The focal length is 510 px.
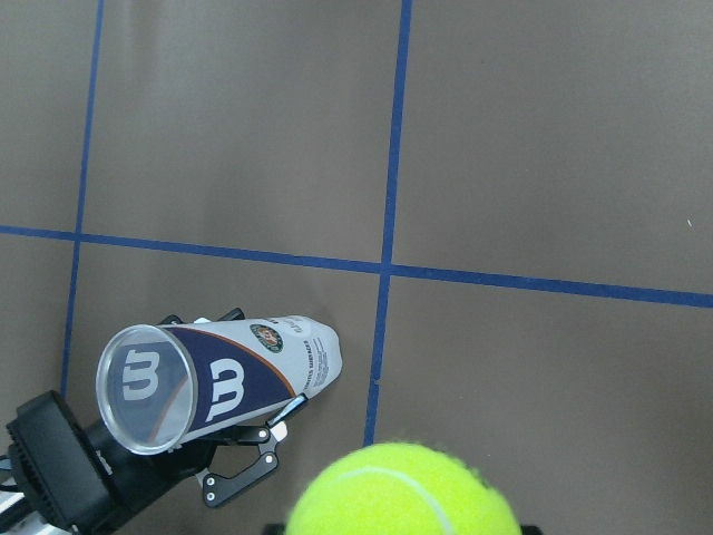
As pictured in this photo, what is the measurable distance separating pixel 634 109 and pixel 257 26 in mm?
371

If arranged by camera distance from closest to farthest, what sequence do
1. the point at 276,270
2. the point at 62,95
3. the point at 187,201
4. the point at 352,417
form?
the point at 352,417
the point at 276,270
the point at 187,201
the point at 62,95

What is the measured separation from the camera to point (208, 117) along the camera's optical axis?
558mm

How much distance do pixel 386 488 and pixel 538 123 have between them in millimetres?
378

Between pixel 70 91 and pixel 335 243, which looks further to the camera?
pixel 70 91

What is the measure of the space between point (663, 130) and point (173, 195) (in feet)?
1.560

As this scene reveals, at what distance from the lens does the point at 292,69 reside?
20.45 inches

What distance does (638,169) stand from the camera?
39.6 centimetres

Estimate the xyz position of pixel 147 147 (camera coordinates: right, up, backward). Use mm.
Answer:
(-240, 136, -590)

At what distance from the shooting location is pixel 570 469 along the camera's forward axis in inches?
15.99

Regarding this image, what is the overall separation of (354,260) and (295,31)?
241 mm

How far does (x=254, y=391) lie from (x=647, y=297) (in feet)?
0.981

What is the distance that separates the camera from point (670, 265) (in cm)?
38.5

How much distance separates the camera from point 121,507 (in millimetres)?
320

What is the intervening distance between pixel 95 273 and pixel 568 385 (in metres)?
0.531

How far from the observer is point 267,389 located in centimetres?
34.7

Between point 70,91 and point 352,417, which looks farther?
point 70,91

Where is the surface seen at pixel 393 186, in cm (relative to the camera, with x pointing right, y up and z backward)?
(3.4, 7.3, -47.3)

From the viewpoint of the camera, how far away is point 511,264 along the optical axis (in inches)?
16.92

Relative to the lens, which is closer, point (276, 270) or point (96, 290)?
point (276, 270)

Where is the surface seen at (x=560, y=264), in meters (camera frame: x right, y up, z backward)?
(0.165, 0.001, -0.415)

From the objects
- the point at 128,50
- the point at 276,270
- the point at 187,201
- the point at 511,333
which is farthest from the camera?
the point at 128,50

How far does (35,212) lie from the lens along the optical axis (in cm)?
66.1
